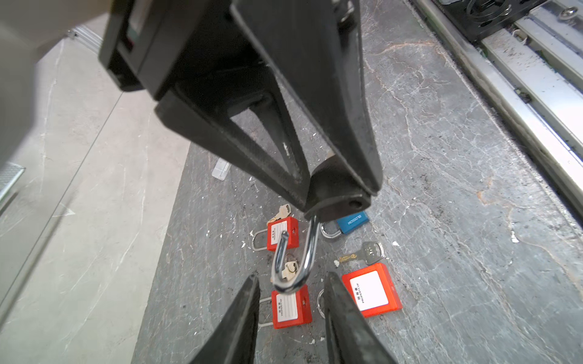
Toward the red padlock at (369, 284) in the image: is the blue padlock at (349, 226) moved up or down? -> down
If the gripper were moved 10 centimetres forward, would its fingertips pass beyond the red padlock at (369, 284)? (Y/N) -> Y
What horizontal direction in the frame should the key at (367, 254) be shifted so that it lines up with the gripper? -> left
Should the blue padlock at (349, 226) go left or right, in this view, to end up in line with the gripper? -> left
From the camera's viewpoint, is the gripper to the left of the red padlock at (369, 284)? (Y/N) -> Y
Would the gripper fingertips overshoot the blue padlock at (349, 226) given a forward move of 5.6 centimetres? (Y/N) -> N
